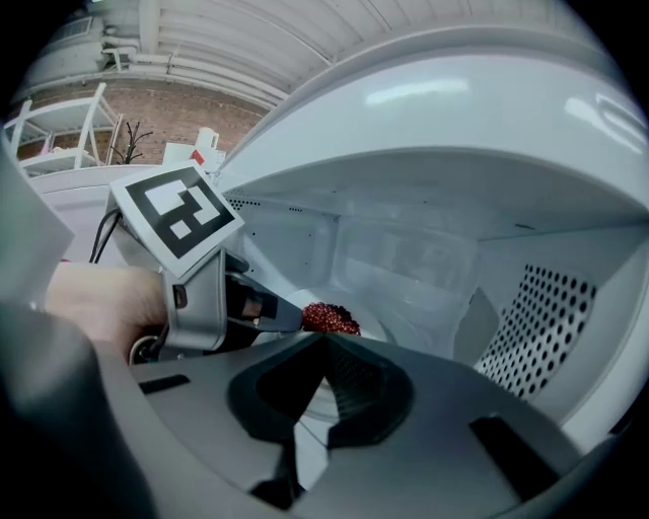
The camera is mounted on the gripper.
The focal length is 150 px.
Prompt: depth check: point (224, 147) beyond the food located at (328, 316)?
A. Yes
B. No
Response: A. Yes

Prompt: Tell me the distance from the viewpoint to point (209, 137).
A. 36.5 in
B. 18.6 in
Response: A. 36.5 in

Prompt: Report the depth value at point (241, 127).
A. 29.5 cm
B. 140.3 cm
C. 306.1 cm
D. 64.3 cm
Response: B. 140.3 cm

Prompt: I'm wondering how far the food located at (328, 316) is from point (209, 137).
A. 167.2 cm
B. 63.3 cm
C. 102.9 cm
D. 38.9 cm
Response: A. 167.2 cm

